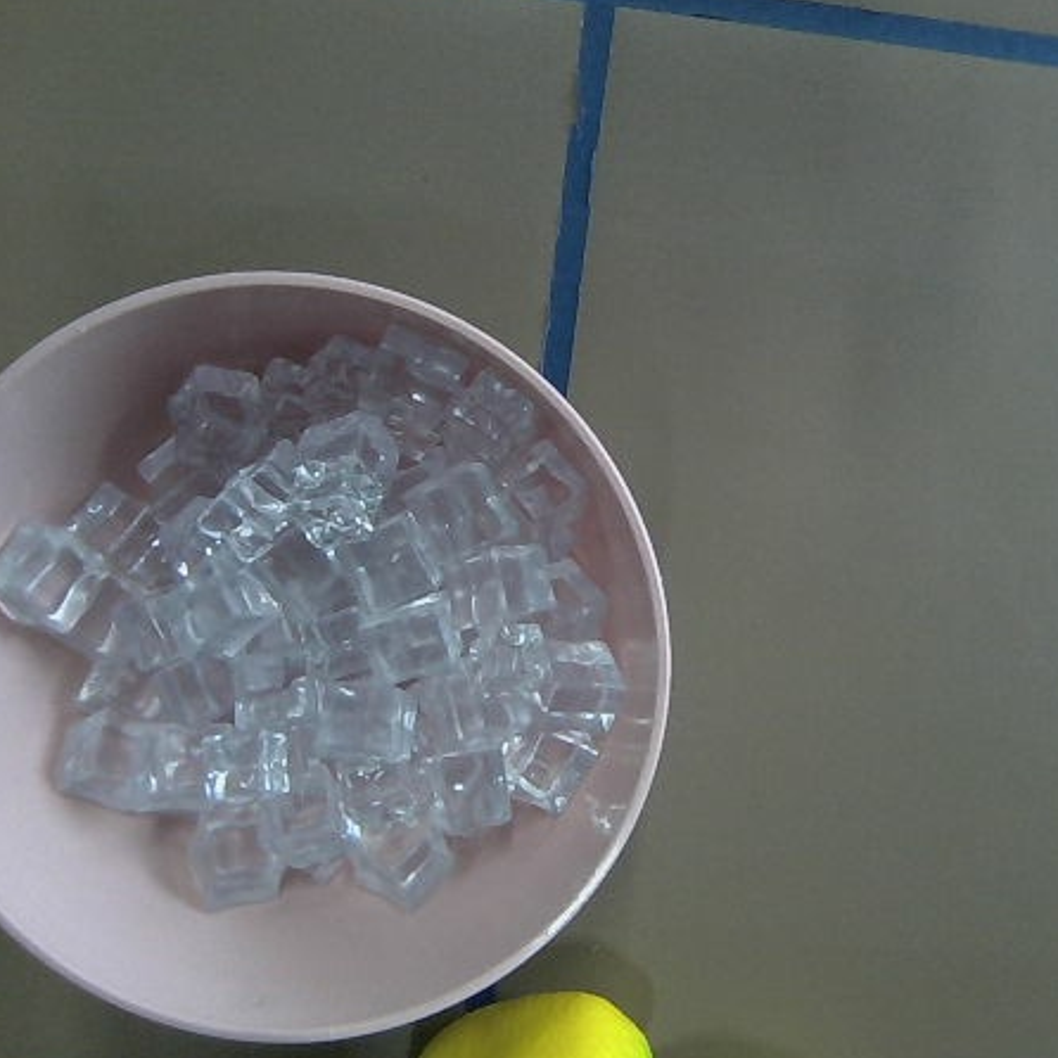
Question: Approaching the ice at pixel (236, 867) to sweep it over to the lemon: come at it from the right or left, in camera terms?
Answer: left

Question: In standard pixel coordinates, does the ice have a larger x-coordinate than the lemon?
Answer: no

